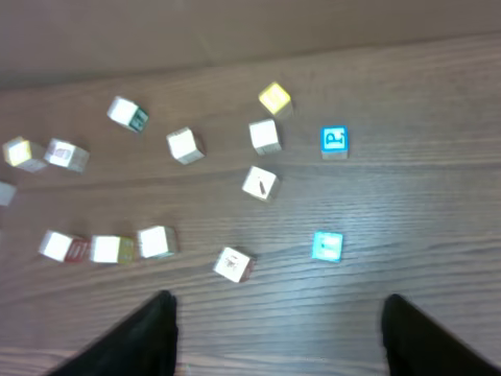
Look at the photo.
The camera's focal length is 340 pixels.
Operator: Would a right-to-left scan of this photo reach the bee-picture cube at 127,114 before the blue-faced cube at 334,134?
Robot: no
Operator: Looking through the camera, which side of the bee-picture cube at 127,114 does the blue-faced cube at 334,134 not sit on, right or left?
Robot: left
